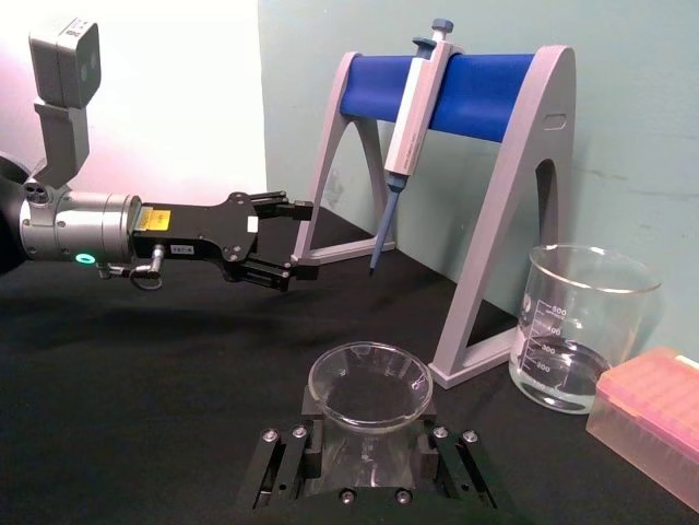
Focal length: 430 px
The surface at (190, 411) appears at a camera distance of 335 millimetres.
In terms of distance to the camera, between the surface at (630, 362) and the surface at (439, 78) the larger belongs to the surface at (439, 78).
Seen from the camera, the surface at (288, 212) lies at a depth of 401 millimetres.
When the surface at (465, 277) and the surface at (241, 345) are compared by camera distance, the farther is the surface at (241, 345).
